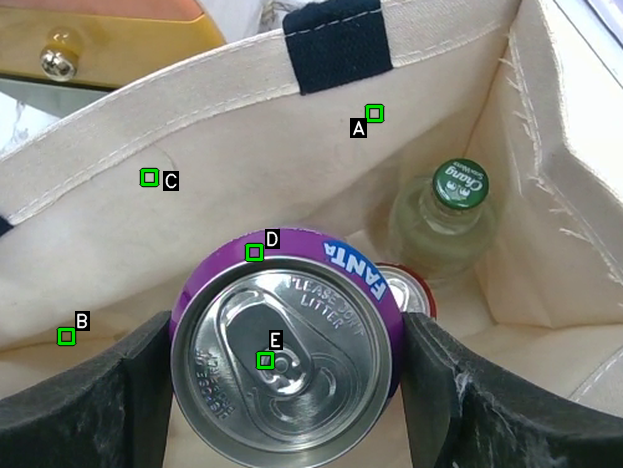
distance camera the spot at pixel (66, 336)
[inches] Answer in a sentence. The z-distance from the camera to the spot at pixel (66, 336) is 10.8 inches.
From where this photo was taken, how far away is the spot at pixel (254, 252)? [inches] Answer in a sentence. The range from the camera to the spot at pixel (254, 252) is 4.7 inches.
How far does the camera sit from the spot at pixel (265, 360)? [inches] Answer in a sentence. The depth of the spot at pixel (265, 360) is 4.7 inches.
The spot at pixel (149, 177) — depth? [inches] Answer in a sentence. The estimated depth of the spot at pixel (149, 177) from the camera is 8.9 inches.
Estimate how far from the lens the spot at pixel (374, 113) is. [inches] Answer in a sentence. The spot at pixel (374, 113) is at a depth of 8.7 inches.
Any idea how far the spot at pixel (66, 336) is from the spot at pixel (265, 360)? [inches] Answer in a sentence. The straight-line distance between the spot at pixel (66, 336) and the spot at pixel (265, 360) is 8.0 inches.
